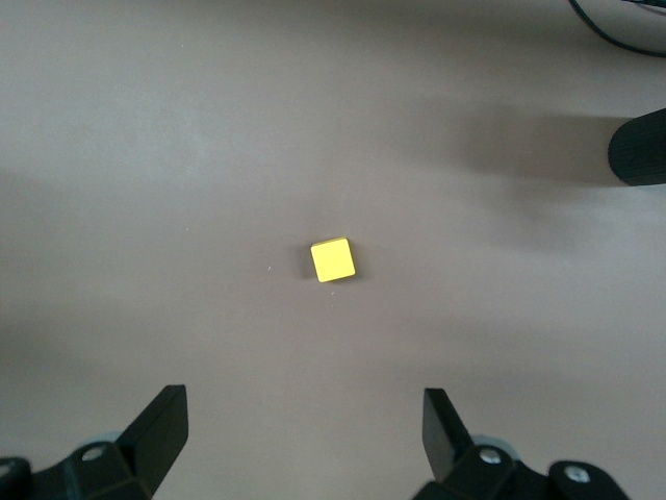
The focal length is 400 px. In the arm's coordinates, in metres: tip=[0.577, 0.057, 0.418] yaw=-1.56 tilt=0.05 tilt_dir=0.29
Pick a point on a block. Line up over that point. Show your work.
Block: pixel (333, 259)
Going straight down, the gripper lands at: (329, 277)
Offset right in the image ~ 0.005 m
Offset up in the image ~ 0.024 m
Image right, in the arm's axes = (cos(yaw), sin(yaw)) = (cos(-1.56), sin(-1.56)) = (0.011, -1.000)
Image up, in the arm's axes = (-sin(yaw), cos(yaw)) = (1.000, 0.011)
Move = offset right * image right + offset up * image up = 0.005 * (0.011, -1.000) + 0.024 * (1.000, 0.011) = (0.024, -0.005) m
New position = tip + move = (0.577, 0.057) + (0.024, -0.005) = (0.601, 0.052) m
Distance to move = sqrt(0.024**2 + (-0.005)**2) = 0.025 m
Lined up to begin with (within 0.02 m)? 0.025 >= 0.02, so no
